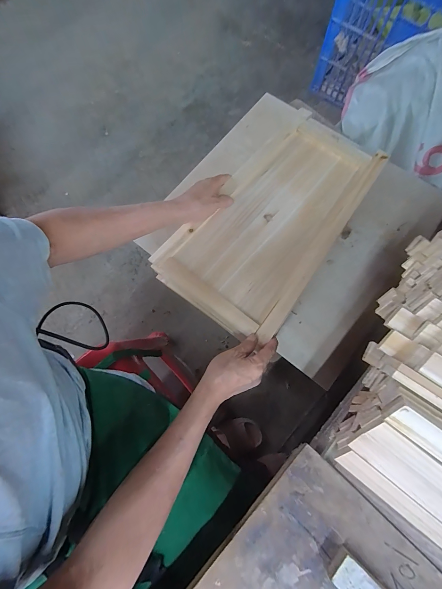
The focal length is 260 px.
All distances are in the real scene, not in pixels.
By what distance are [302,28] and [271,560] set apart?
2.184 meters

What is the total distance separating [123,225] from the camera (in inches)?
15.96

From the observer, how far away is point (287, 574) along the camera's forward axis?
0.286 meters

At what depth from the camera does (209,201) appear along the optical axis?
454 mm

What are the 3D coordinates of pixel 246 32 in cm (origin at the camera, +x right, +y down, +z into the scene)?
(13.4, -139.2, 140.6)

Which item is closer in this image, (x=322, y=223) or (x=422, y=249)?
(x=422, y=249)

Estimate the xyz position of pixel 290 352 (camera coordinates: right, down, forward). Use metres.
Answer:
(0.158, 0.131, 0.599)

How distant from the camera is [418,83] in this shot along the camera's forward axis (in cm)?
72.3

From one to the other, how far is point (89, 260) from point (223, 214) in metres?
0.803

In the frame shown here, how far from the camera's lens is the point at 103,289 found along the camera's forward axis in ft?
3.477

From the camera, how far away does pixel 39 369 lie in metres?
0.258

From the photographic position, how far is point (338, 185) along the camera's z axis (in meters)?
0.516

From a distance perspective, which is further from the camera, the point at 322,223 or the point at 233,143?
the point at 233,143

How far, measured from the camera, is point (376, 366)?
351mm

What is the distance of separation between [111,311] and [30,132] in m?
0.999

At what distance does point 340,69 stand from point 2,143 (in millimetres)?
1512

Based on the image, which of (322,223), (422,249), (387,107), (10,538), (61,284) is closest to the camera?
(10,538)

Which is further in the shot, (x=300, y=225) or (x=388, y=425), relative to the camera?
(x=300, y=225)

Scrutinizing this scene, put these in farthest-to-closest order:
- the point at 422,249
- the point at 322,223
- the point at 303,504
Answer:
the point at 322,223, the point at 422,249, the point at 303,504

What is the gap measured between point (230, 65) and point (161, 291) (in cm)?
124.4

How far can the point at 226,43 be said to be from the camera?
140.9cm

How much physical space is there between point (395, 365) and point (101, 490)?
1.269ft

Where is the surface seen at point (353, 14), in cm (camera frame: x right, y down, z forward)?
(44.9, -95.1, 89.9)
